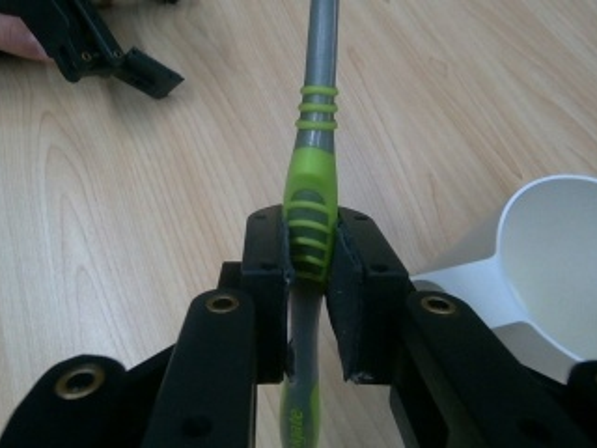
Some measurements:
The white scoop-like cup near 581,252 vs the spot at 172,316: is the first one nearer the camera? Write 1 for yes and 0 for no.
1
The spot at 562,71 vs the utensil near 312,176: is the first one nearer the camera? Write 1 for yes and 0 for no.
0
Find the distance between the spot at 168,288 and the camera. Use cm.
22.7
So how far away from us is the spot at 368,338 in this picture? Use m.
0.080
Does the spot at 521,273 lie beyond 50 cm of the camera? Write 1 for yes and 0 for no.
0
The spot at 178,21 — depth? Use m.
0.307
